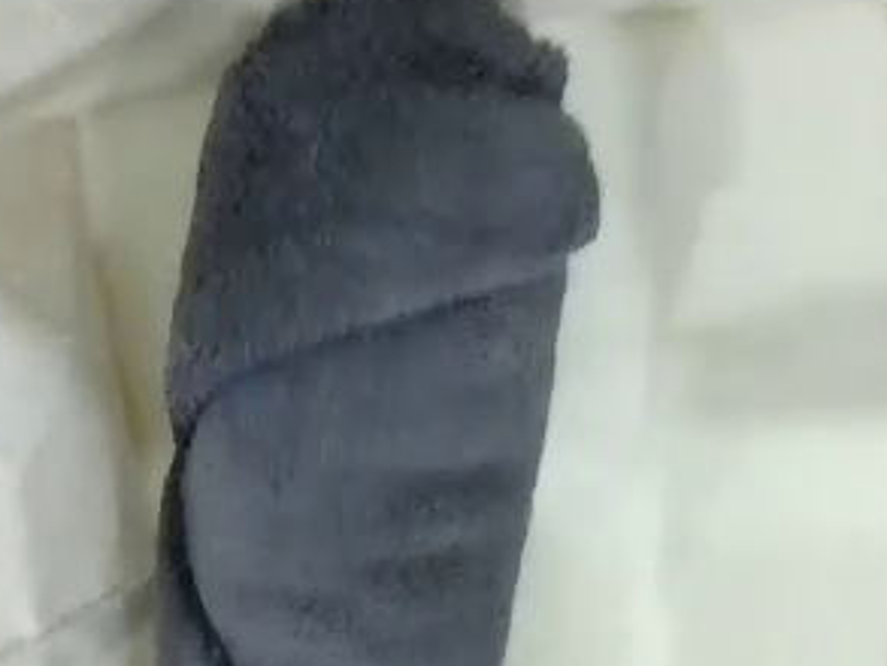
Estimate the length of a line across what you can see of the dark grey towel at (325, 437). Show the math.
True size: about 7.2 cm
Edge pixels: (172, 411), (536, 473)
Apparent size = sqrt((536 - 172)^2 + (473 - 411)^2) = 369 px
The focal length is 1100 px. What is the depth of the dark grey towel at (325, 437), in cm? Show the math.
Depth = focal length * true size / apparent size = 1100 * 7.2 / 369 = 21.5 cm
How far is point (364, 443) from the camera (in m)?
0.20
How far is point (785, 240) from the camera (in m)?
0.23
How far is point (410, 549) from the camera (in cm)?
21.0
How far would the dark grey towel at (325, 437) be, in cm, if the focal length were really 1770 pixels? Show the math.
Depth = focal length * true size / apparent size = 1770 * 7.2 / 369 = 34.5 cm
